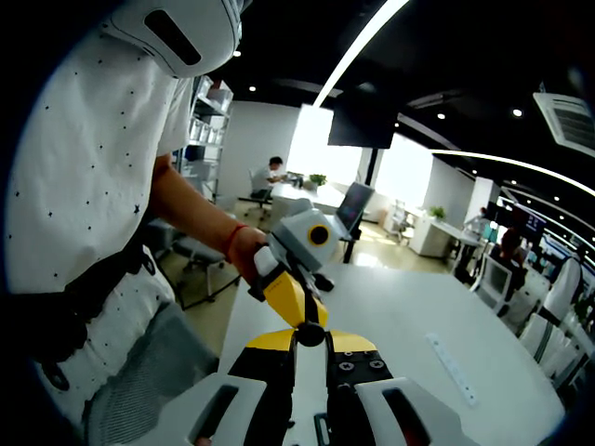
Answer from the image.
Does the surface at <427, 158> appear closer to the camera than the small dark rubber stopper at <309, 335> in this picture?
no
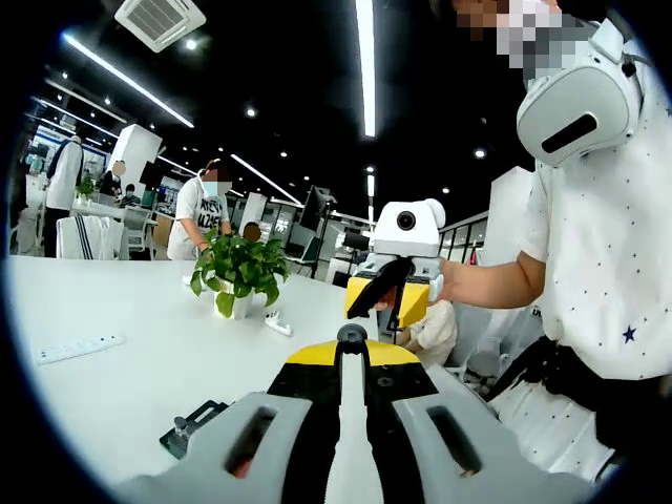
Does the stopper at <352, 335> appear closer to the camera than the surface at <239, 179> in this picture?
yes
